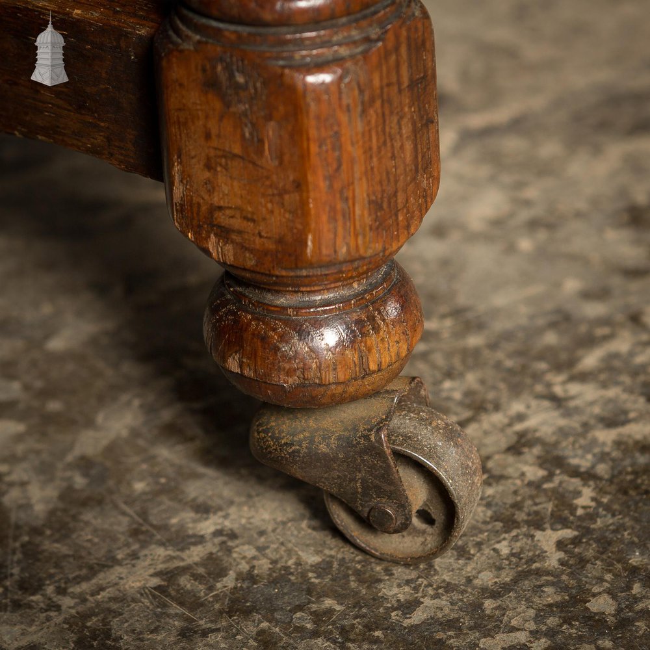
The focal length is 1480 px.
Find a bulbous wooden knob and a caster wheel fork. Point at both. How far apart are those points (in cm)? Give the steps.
Bulbous wooden knob: pixel (314, 337), depth ~ 41.1 cm
Caster wheel fork: pixel (379, 468), depth ~ 43.3 cm
Difference in the image plane ~ 4.3 cm
Depth difference = 43.3 - 41.1 = 2.2 cm
Straight-line distance = sqrt(difference in the image plane**2 + depth difference**2) = sqrt(4.3**2 + 2.2**2) = 4.8 cm
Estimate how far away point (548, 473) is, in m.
0.49
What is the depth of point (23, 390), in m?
0.56
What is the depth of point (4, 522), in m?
0.49
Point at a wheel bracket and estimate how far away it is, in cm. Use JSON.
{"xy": [344, 450], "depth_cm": 43.5}
